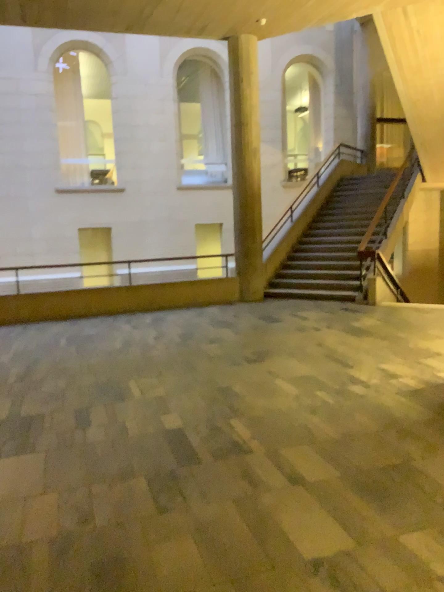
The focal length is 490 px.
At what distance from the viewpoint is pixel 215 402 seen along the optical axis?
4203 mm

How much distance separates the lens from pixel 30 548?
93.6 inches

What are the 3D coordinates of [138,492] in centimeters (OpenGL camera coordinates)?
(-47, -117, -285)

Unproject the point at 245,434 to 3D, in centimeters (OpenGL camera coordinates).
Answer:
(17, -104, -356)

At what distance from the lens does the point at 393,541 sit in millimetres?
2342

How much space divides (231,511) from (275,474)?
46cm

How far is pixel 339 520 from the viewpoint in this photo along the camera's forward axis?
2516 mm

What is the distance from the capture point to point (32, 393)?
14.8ft

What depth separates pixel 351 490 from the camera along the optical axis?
2.78 m

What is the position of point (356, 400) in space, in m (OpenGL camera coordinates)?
(1.13, -0.93, -4.15)

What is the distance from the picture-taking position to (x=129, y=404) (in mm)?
4207

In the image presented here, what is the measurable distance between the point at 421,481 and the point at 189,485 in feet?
4.38

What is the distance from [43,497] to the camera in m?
2.82

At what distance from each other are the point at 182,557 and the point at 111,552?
345 millimetres

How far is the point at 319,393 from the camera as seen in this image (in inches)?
171

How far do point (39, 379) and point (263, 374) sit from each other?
2.20m
